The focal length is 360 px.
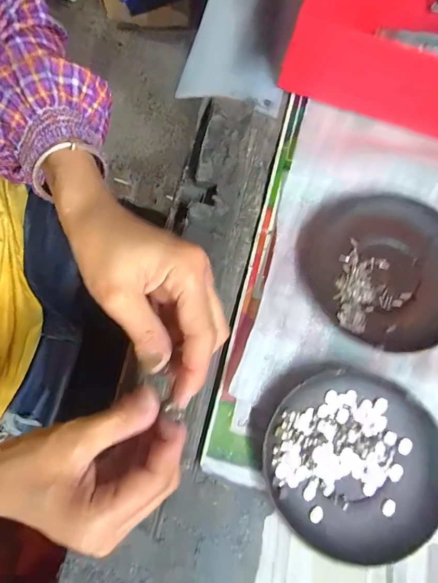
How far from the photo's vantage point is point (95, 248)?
19.8cm

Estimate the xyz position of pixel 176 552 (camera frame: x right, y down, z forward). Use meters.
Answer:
(-0.030, 0.178, 0.252)

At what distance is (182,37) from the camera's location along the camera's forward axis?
1.03 metres

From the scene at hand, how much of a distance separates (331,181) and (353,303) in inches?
4.00

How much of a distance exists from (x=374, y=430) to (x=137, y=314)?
0.18 m

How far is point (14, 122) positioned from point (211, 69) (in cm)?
18.8

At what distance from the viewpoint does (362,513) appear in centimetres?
25.4

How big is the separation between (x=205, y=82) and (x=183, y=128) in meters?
0.76

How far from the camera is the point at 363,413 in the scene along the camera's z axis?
26.4 cm

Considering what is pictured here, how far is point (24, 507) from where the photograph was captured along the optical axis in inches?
7.36

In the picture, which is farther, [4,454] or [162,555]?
[162,555]

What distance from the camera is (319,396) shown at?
0.866 feet

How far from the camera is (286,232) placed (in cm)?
30.0

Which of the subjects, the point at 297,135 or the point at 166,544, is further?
the point at 297,135

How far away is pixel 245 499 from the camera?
26.0cm

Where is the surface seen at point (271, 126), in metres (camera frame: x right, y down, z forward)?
(0.044, -0.144, 0.319)

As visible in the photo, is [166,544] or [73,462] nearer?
[73,462]

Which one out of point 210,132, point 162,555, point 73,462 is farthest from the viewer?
point 210,132

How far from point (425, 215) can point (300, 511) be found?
0.23 meters

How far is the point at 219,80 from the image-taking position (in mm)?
324

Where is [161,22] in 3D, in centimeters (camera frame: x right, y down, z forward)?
(-16.5, -76.7, 100.6)

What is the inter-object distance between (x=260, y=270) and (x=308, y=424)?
0.382ft

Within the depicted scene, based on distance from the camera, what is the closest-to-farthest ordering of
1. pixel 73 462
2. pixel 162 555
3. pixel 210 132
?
pixel 73 462 → pixel 162 555 → pixel 210 132
